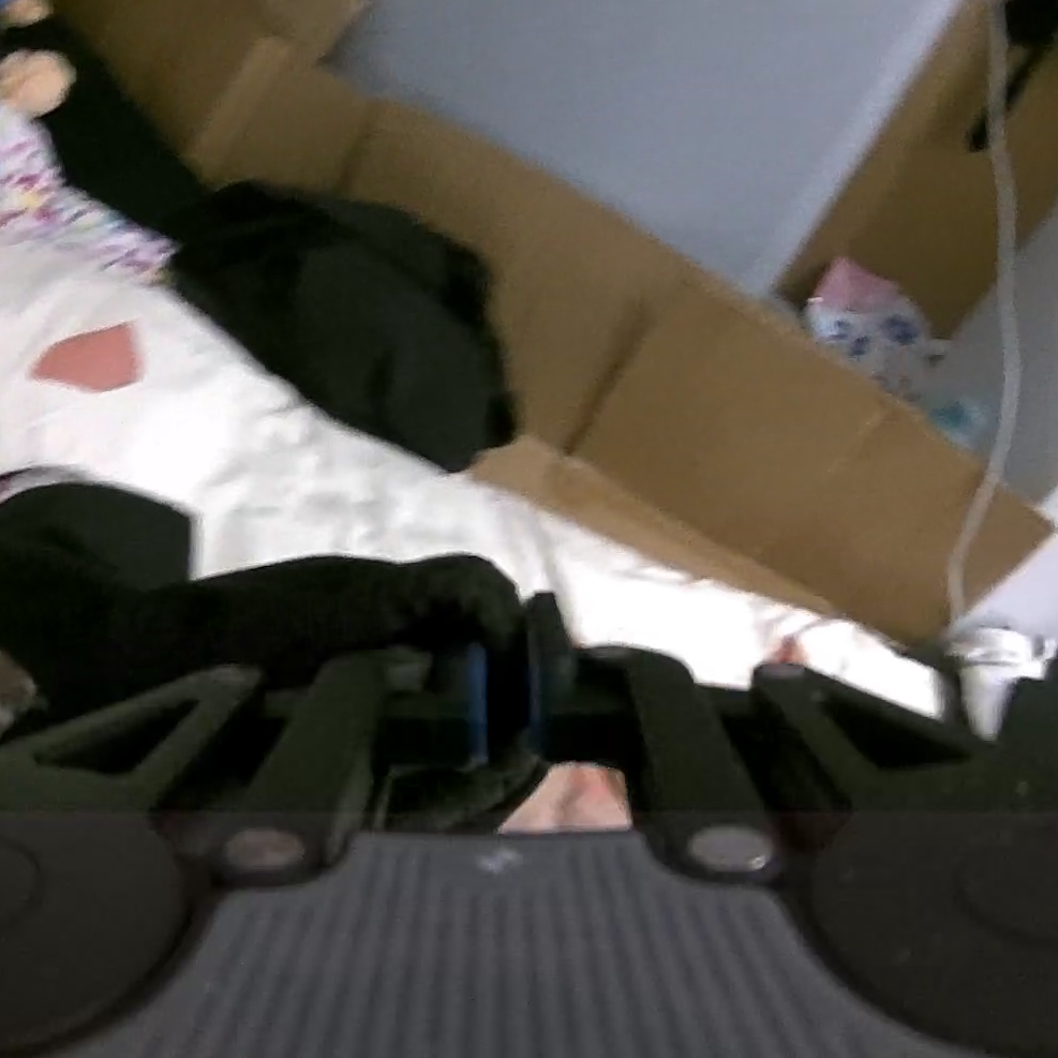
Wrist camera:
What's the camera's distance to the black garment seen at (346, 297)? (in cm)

57.6 cm.

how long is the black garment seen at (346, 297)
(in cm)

31.4 cm.

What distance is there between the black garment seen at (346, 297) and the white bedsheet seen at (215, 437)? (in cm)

14.3 cm.

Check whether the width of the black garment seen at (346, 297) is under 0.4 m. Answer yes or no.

Yes.

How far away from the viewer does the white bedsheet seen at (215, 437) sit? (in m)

0.515 m.

